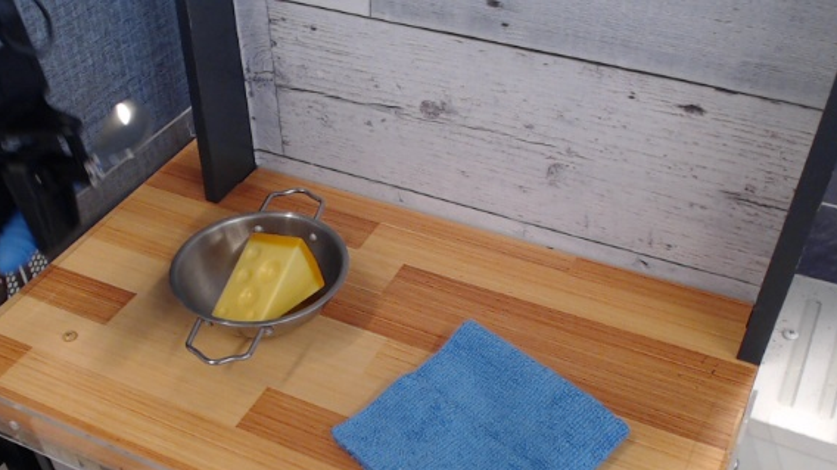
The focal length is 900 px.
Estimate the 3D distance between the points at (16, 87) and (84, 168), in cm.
4.8
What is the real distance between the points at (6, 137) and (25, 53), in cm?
4.2
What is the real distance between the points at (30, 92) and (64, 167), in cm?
4.1
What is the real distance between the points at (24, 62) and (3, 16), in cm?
2.1
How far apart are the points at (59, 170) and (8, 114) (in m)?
0.032
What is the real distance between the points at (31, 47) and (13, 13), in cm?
1.7
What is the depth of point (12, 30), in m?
0.393
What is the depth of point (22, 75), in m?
0.403
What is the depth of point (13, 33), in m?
0.394
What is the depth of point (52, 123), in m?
0.391
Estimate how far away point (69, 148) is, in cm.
39.3
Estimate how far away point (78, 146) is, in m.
0.394
